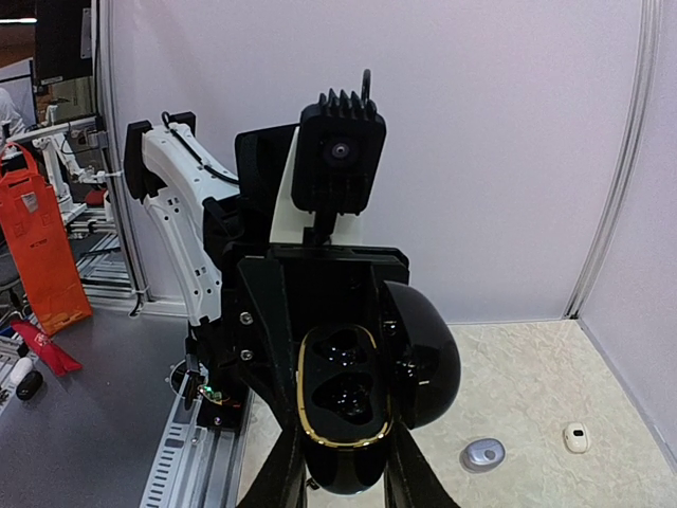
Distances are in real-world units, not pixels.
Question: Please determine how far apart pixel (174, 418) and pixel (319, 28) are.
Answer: 651 mm

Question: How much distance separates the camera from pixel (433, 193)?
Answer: 637 mm

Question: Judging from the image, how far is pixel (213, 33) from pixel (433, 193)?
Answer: 475 mm

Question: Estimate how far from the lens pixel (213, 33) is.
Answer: 488 mm

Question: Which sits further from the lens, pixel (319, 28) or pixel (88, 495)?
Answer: pixel (319, 28)

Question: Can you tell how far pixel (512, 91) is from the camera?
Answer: 543 mm

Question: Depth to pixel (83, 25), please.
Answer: 526 mm

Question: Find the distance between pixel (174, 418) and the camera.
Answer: 476 mm

